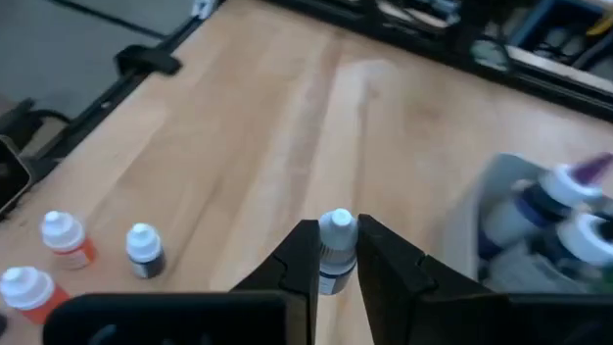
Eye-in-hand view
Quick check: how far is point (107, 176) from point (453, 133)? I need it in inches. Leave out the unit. 14.4
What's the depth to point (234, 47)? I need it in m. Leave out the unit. 0.386
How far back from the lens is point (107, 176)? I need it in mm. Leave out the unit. 237
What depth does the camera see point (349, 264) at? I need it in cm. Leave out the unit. 10.4
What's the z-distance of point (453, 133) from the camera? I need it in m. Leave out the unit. 0.387
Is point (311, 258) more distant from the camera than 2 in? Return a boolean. True
